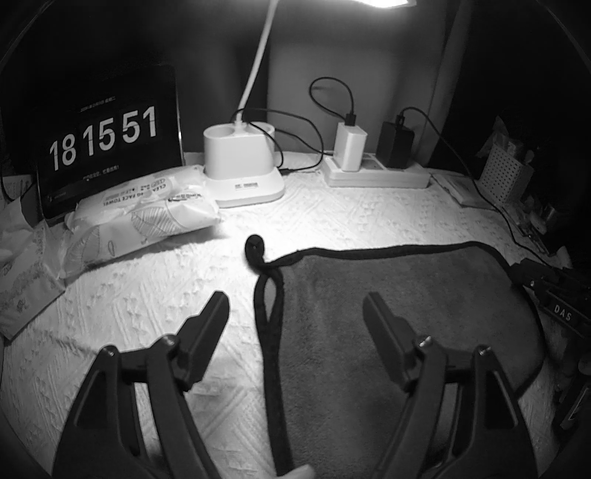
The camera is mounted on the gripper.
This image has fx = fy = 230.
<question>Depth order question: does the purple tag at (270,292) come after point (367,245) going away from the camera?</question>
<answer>no</answer>
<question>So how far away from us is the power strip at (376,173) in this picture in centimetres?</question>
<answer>30.6 cm</answer>
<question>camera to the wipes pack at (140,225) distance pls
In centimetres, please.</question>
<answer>16.7 cm</answer>
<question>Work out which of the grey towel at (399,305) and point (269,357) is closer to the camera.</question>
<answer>point (269,357)</answer>
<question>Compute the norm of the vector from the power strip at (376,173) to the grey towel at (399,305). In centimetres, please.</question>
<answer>20.8 cm</answer>
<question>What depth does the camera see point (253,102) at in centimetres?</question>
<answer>29.1 cm</answer>
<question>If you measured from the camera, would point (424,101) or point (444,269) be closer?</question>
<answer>point (444,269)</answer>
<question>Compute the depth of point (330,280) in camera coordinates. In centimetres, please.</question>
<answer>18.0 cm</answer>
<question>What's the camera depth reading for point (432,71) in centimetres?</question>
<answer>23.3 cm</answer>
